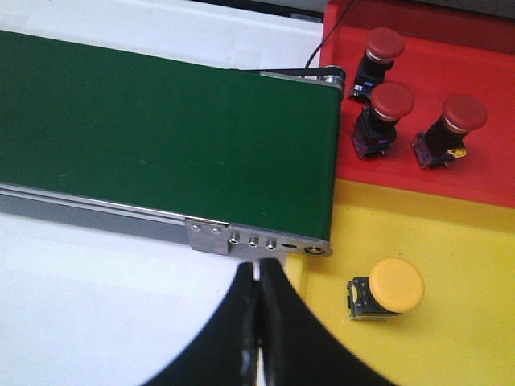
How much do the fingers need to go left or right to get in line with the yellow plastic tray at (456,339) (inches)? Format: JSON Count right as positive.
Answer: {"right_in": 6.5}
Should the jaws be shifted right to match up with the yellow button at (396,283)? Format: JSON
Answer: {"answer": true}
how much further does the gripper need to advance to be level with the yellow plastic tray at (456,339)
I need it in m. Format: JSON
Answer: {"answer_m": 0.172}
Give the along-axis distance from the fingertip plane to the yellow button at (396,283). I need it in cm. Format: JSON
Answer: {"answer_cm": 13.8}
